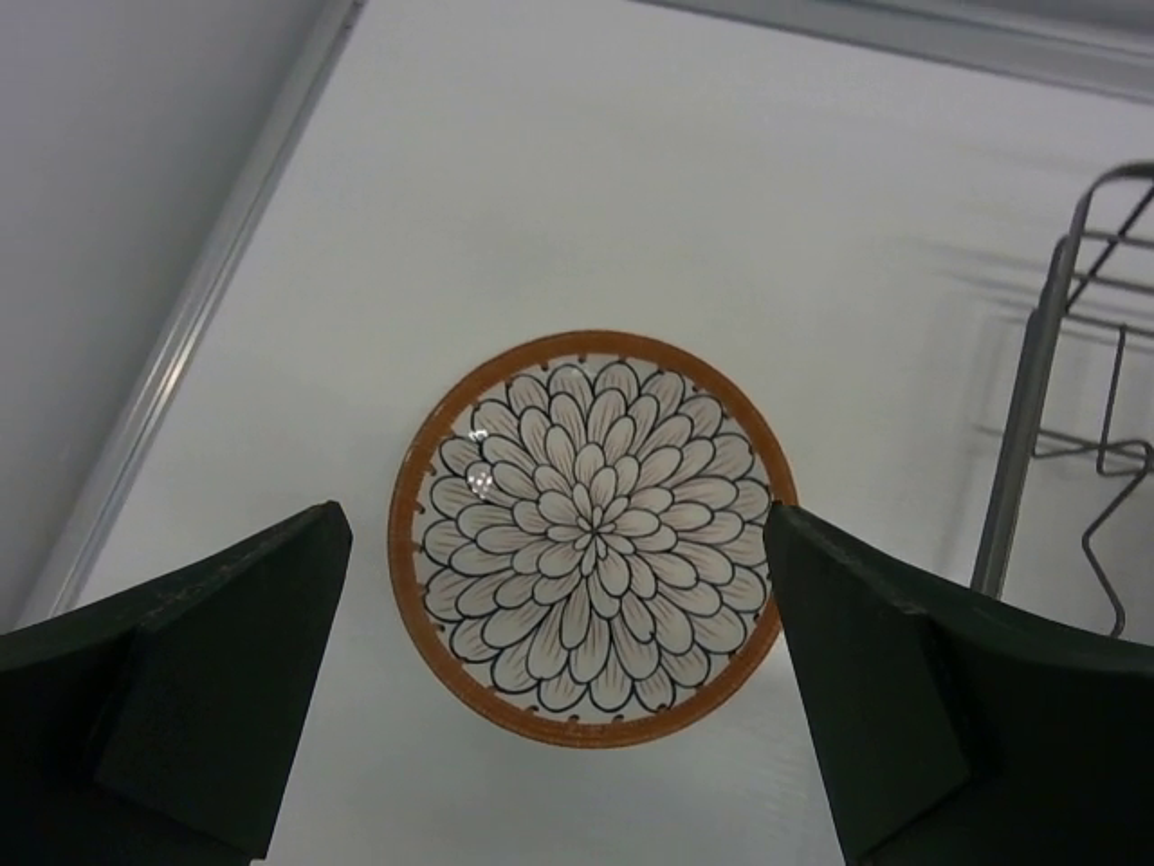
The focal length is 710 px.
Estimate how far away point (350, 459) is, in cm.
41.1
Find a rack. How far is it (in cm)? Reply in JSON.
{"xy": [1028, 441], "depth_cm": 35.5}
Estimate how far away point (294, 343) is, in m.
0.436
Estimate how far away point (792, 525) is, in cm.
13.0
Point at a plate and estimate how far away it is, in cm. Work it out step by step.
Location: (583, 495)
Endpoints: (560, 743), (617, 332)
Size in the image = sqrt((617 - 560)^2 + (743 - 332)^2) = 415 px
Real size: about 20.5 cm
Distance = focal length * real size / size in the image = 710 * 20.5 / 415 = 35.1 cm
